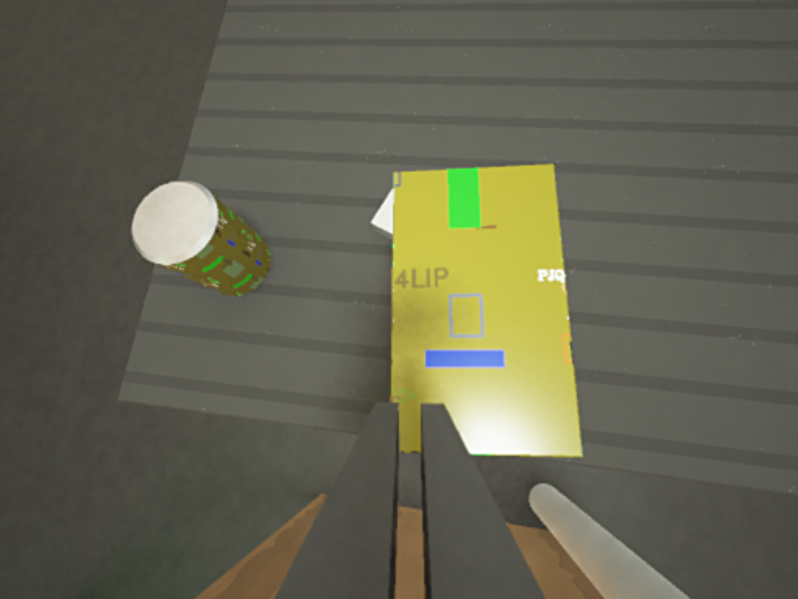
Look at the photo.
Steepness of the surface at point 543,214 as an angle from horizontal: 0°
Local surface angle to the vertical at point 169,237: 90°
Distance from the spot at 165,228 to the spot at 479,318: 27.0 cm
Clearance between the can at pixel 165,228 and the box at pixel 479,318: 15.7 cm
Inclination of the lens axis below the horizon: 75°
